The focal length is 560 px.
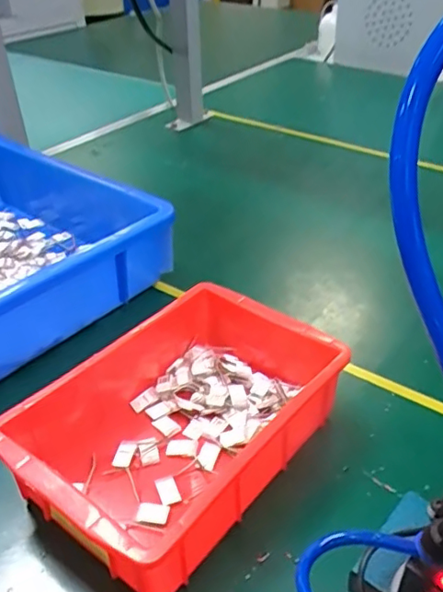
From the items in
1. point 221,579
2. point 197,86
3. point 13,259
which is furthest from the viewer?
point 197,86

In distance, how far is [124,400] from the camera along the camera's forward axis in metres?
0.40

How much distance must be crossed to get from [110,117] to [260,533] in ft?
2.18

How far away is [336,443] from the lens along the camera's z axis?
1.222ft

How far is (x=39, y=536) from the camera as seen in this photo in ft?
1.07

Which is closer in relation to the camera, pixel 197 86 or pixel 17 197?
pixel 17 197

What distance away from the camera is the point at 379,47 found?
37.06 inches

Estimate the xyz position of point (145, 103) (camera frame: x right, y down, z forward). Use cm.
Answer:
(-11.5, -29.2, 87.3)

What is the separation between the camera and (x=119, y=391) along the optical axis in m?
0.40

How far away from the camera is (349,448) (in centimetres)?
36.7

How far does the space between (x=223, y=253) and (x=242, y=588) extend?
0.34 meters

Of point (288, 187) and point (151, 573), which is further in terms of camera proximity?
point (288, 187)

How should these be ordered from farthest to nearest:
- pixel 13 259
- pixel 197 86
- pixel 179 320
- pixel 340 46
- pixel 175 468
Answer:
pixel 340 46 > pixel 197 86 > pixel 13 259 > pixel 179 320 > pixel 175 468

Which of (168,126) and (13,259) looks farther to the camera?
(168,126)

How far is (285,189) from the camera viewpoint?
2.751 ft

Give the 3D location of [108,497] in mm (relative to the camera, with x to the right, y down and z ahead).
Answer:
(-69, 123, 343)

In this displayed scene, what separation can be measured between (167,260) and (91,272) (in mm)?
92

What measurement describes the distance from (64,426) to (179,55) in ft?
1.77

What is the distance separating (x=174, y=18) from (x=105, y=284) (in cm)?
42.2

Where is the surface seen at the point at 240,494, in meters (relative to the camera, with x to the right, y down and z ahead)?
(0.011, 0.111, 0.310)

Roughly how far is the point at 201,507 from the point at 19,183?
0.44m

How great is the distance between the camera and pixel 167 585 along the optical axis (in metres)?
0.28

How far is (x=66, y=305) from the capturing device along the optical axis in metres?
0.43
